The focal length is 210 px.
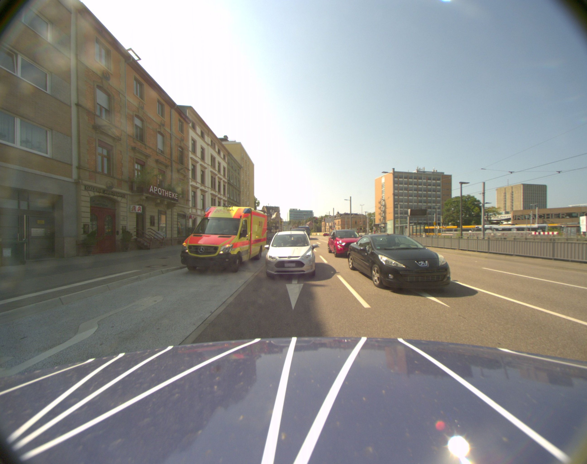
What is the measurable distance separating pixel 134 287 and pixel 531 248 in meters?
16.2

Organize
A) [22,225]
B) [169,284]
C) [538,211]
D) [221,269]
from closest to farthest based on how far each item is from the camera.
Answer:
[169,284] → [221,269] → [22,225] → [538,211]

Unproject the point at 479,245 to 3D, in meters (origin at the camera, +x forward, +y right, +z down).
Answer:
(12.56, 11.23, 0.69)

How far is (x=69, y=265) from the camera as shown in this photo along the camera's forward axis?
32.4 feet

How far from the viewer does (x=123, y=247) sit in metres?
15.6

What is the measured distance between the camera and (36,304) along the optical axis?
13.8 feet

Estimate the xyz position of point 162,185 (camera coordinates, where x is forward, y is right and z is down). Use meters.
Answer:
(20.89, -13.36, -4.92)

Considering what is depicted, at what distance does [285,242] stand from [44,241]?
44.6 feet

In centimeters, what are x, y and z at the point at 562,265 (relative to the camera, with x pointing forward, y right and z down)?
(842, 1095, 128)

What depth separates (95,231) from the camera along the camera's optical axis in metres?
13.8

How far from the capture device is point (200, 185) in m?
28.3

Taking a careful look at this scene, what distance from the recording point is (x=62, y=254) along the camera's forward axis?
1177 cm

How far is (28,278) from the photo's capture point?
6.89 m

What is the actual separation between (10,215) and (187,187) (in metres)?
15.5

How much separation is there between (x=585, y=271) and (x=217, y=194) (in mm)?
36168

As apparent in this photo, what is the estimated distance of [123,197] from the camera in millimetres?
15450

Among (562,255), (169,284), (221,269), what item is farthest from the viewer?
(562,255)

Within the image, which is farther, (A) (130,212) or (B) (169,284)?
(A) (130,212)

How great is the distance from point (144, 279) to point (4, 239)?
974 centimetres

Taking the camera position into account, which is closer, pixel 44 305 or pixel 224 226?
pixel 44 305

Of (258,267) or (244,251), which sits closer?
(244,251)

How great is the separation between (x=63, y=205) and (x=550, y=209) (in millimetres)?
94041

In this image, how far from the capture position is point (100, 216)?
14.2m
